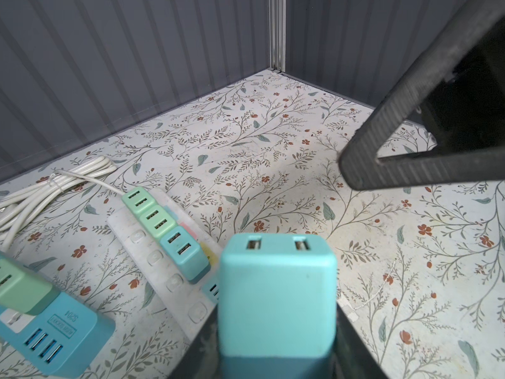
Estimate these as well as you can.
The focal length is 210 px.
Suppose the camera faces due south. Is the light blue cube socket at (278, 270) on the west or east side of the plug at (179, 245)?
west
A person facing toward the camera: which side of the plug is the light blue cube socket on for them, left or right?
left
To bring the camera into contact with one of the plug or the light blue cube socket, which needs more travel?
the plug
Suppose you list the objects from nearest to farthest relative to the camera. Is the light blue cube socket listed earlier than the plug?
yes
